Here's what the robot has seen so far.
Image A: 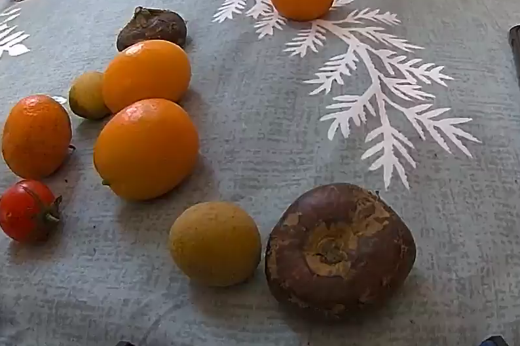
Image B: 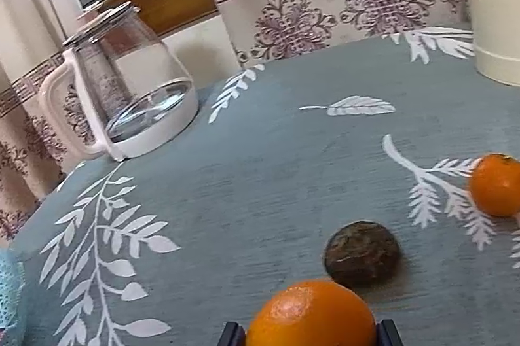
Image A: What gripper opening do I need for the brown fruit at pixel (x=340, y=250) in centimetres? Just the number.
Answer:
3.9
